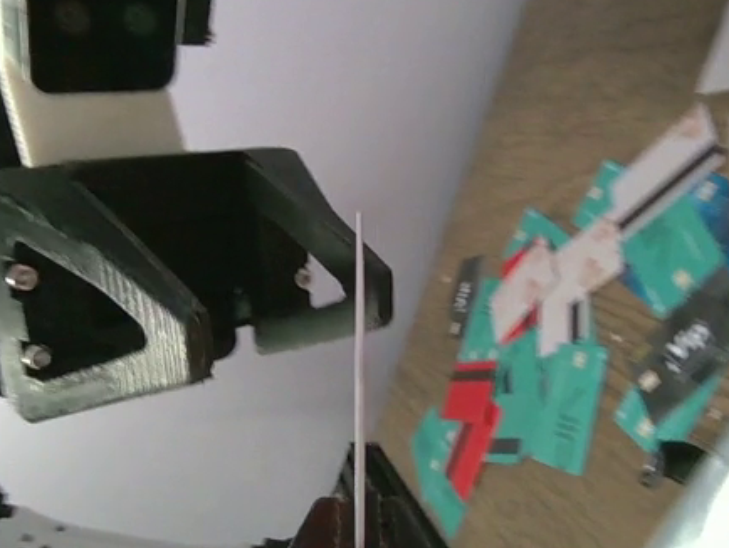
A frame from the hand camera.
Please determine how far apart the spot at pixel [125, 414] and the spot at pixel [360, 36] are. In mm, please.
522

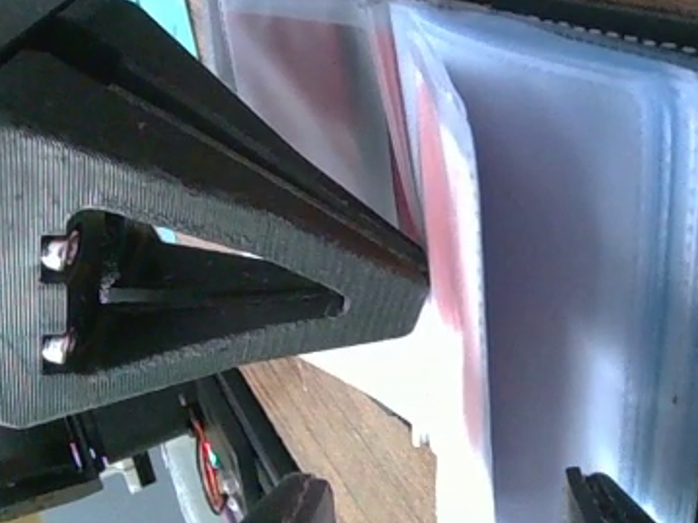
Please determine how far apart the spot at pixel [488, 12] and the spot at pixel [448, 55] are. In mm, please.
12

